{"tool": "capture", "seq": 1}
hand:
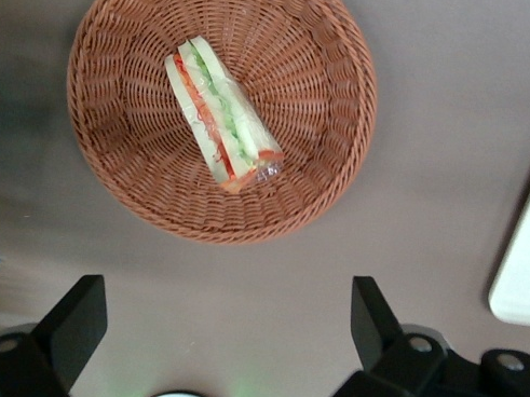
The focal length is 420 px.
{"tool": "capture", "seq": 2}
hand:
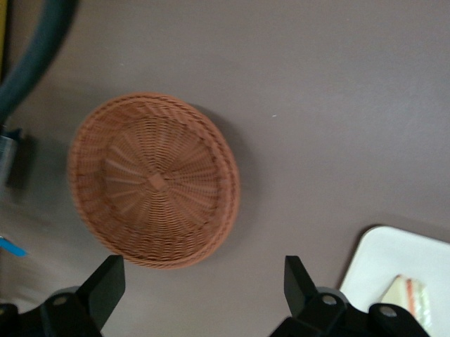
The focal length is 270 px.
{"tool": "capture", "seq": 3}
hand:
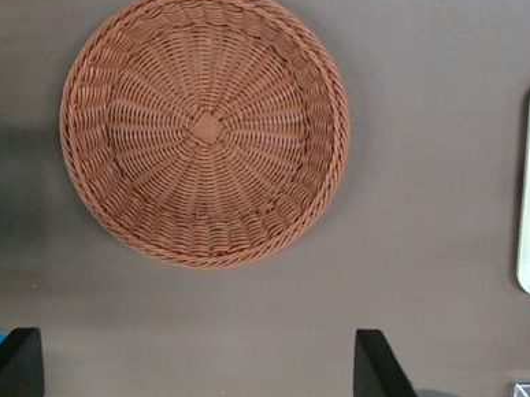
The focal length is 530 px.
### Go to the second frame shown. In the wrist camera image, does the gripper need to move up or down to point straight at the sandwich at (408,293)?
down

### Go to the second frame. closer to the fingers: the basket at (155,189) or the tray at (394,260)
the basket

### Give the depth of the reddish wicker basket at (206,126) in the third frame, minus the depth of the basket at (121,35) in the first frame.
172 mm

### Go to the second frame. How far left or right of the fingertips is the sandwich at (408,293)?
right by 310 mm

